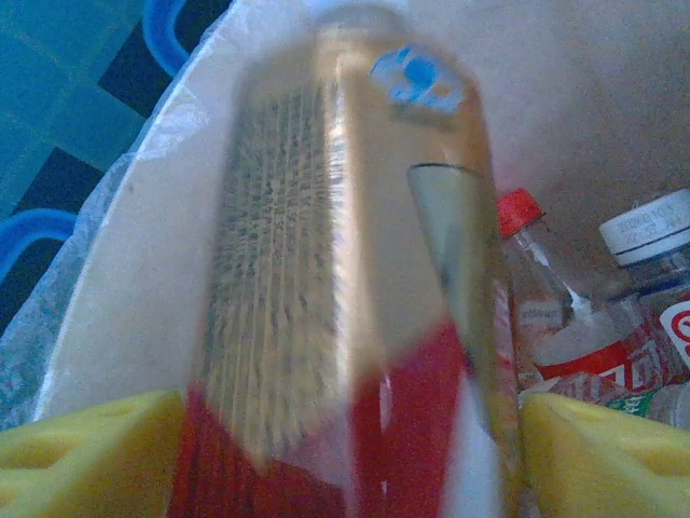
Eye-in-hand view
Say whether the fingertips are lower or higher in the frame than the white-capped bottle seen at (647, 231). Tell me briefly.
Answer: In the frame, the fingertips appear lower than the white-capped bottle seen at (647, 231).
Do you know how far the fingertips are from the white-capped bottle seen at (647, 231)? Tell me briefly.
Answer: Measured at the fingertips, my distance to the white-capped bottle seen at (647, 231) is 12.9 cm.
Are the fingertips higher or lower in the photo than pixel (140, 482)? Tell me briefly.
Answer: The fingertips are higher in the photo.
